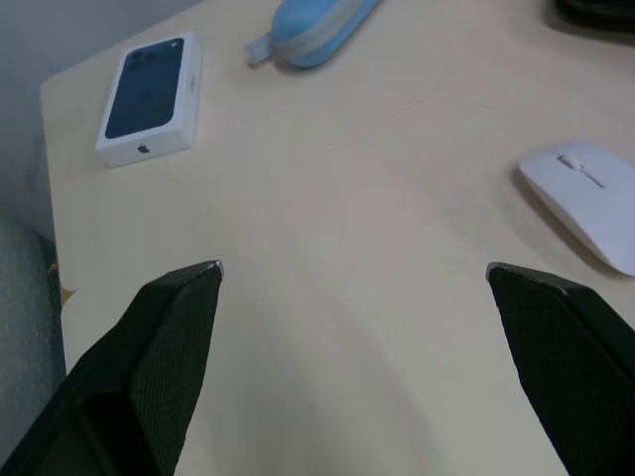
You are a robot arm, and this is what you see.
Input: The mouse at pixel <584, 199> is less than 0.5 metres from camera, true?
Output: Yes
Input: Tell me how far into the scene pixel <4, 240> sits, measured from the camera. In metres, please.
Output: 0.366 metres
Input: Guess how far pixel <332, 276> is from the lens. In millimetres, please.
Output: 272 millimetres
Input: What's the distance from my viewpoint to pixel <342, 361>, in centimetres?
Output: 23.4 centimetres
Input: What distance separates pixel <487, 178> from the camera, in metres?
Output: 0.285 metres
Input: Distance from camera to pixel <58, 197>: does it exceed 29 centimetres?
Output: Yes
